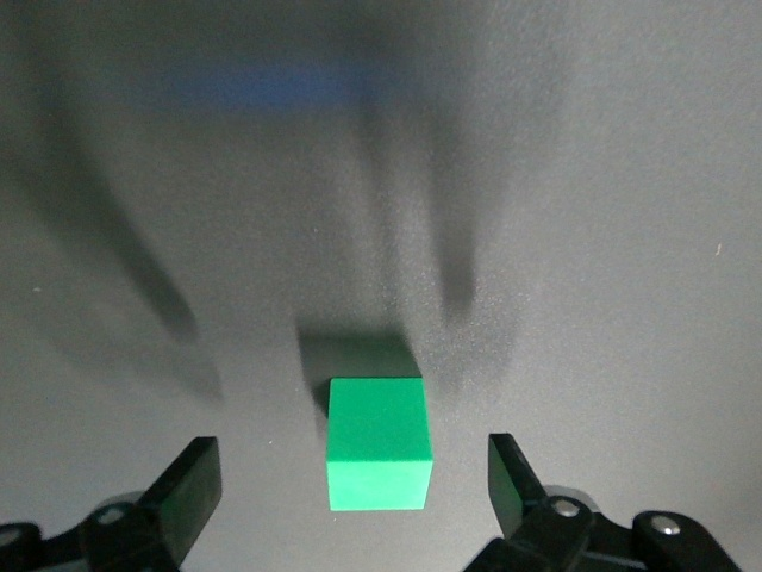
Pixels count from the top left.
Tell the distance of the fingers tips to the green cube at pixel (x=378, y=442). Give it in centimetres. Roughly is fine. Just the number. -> 2
